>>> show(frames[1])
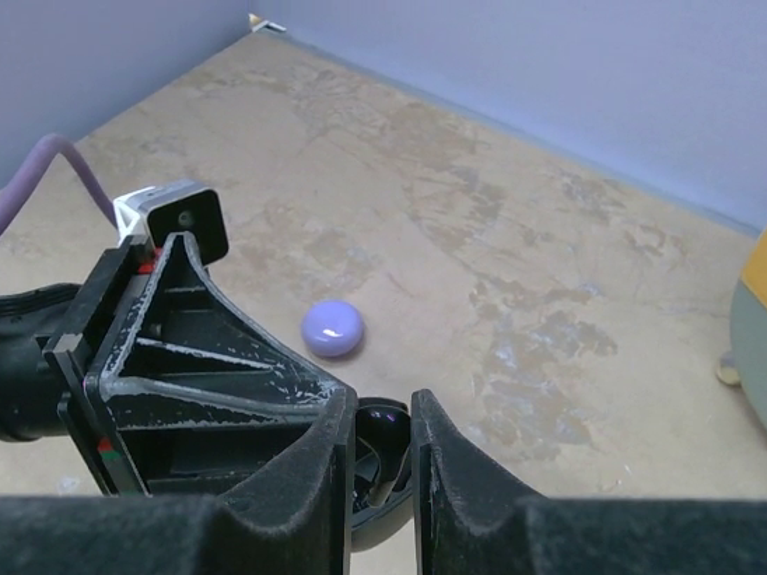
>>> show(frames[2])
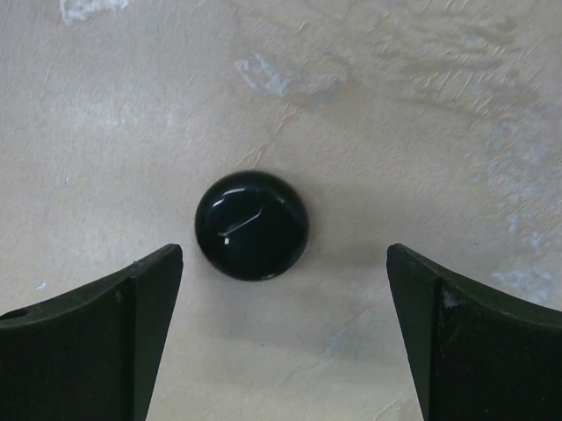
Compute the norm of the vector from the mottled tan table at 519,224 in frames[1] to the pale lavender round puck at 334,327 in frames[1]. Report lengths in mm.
About 210 mm.
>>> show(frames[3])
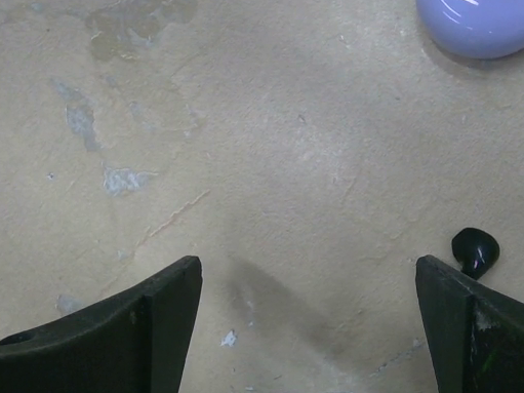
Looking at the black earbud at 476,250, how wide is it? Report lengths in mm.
About 16 mm.
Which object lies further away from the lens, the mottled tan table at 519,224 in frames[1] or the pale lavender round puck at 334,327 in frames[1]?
The mottled tan table.
